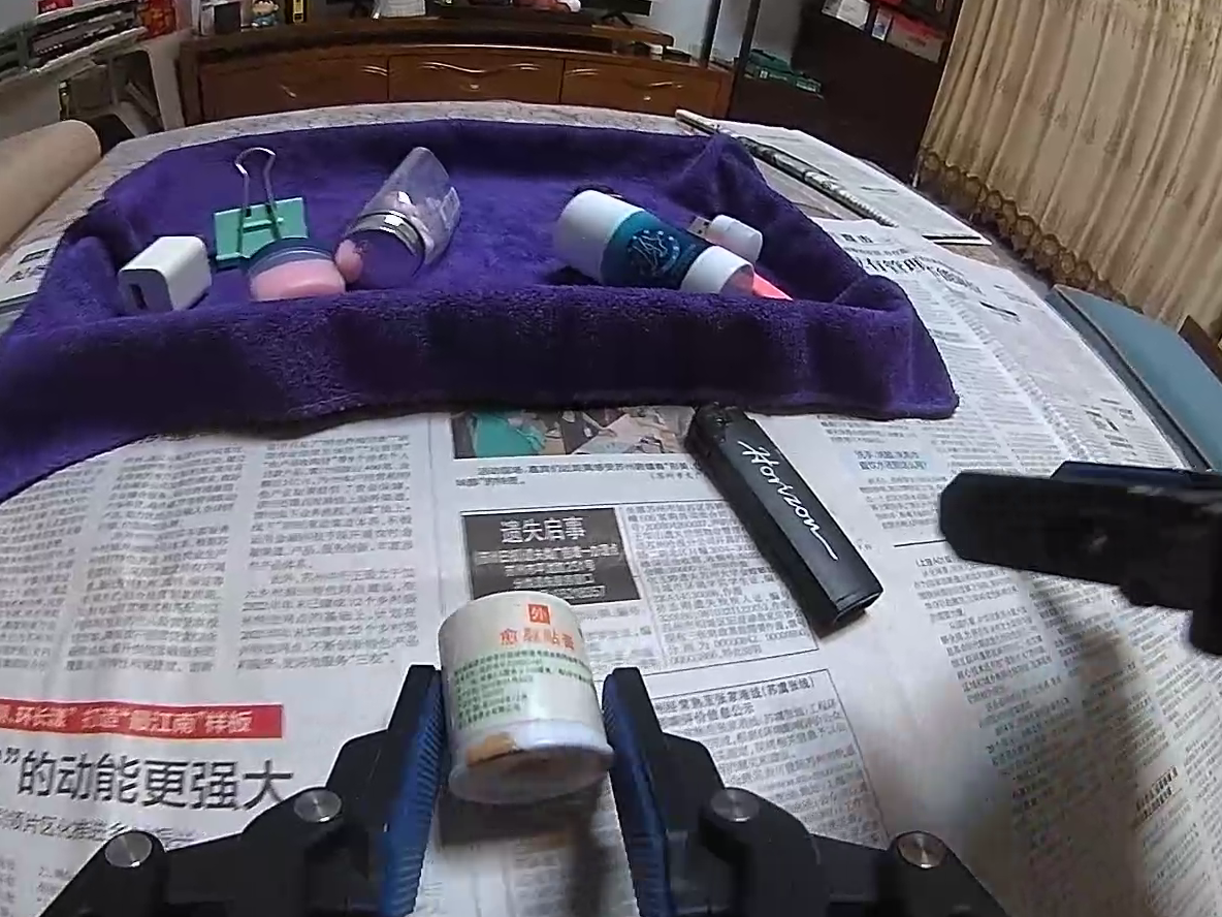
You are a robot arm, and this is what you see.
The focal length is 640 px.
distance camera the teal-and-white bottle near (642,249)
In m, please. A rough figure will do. about 0.21 m
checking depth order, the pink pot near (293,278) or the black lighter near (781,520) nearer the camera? the black lighter
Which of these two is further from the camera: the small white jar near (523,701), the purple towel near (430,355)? the purple towel
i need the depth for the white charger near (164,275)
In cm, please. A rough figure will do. about 19 cm
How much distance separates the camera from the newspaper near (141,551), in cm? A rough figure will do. about 15 cm
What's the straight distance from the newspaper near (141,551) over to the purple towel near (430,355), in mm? about 100 mm
